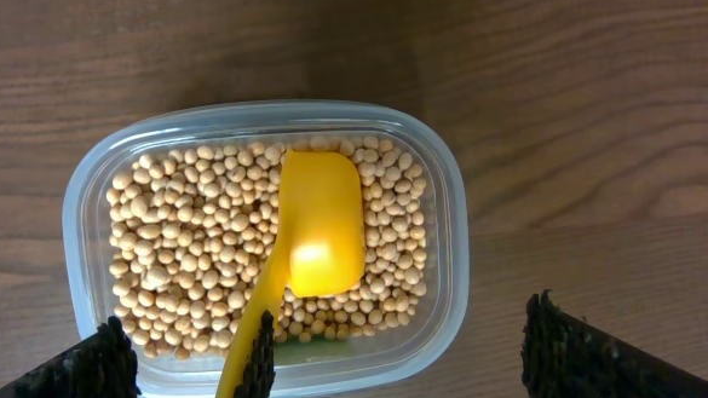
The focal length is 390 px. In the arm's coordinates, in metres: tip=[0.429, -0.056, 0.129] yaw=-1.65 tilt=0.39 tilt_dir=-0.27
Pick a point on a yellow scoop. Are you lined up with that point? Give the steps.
Yellow scoop: pixel (314, 261)
Where the gripper would land: (305, 288)
Offset right in the picture ≈ 0.003 m
Offset up in the picture ≈ 0.011 m
Picture right, in the arm's axes = (cos(yaw), sin(yaw)) = (cos(-1.65), sin(-1.65)) = (-0.079, -0.997)
Picture up, in the arm's axes = (-sin(yaw), cos(yaw)) = (0.997, -0.079)
Move = offset right × picture right + offset up × picture up = 0.003 × (-0.079, -0.997) + 0.011 × (0.997, -0.079) = (0.011, -0.004) m
Goal = tip + move = (0.429, -0.056) + (0.011, -0.004) = (0.440, -0.060) m
Length of the move = √(0.011² + (-0.004)²) = 0.012 m
Lined up (within 0.02 m)? 0.012 < 0.02, so yes
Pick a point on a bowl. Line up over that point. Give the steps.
Bowl: pixel (322, 367)
Where the gripper would land: (305, 288)
Offset right in the picture ≈ 0.008 m
Offset up in the picture ≈ -0.036 m
Picture right, in the arm's axes = (cos(yaw), sin(yaw)) = (cos(-1.65), sin(-1.65)) = (-0.079, -0.997)
Picture up, in the arm's axes = (-sin(yaw), cos(yaw)) = (0.997, -0.079)
Move = offset right × picture right + offset up × picture up = 0.008 × (-0.079, -0.997) + (-0.036) × (0.997, -0.079) = (-0.037, -0.005) m
Goal = tip + move = (0.429, -0.056) + (-0.037, -0.005) = (0.392, -0.061) m
Length of the move = √((-0.037)² + (-0.005)²) = 0.037 m
Lined up before moving (within 0.02 m)? 0.037 ≥ 0.02, so no
